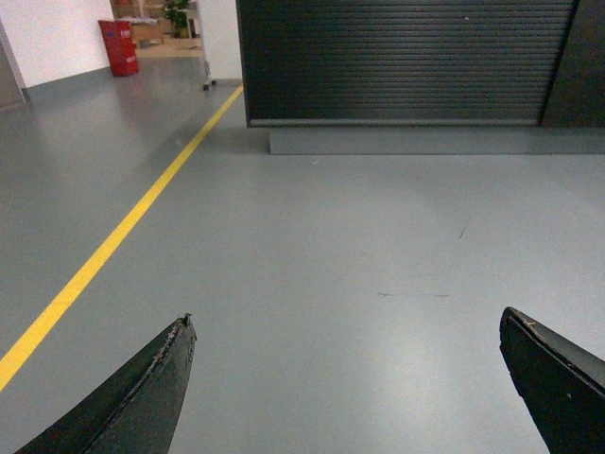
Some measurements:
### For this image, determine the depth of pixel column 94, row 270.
The depth is 1.129m.

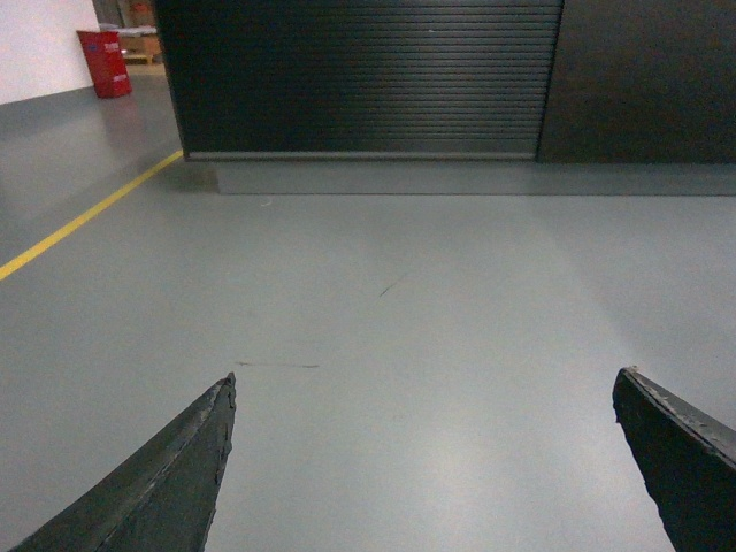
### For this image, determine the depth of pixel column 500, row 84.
The depth is 1.666m.

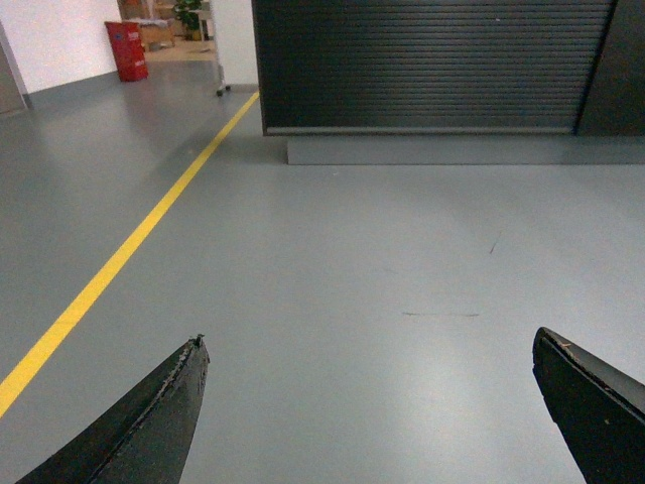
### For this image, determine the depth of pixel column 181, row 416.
The depth is 0.085m.

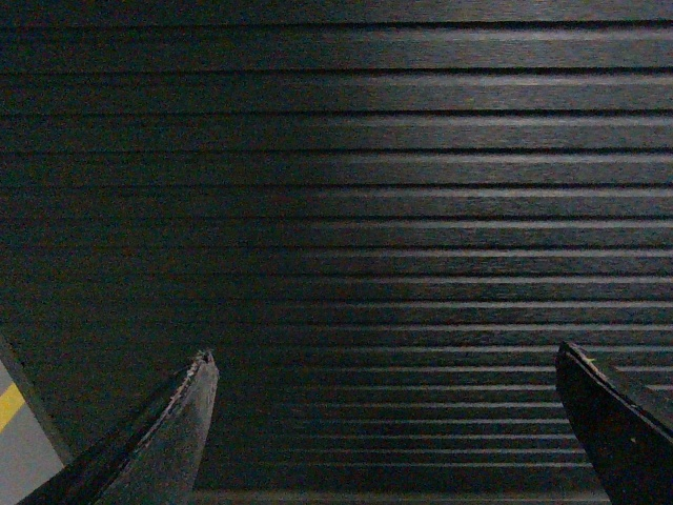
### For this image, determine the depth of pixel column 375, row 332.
The depth is 0.331m.

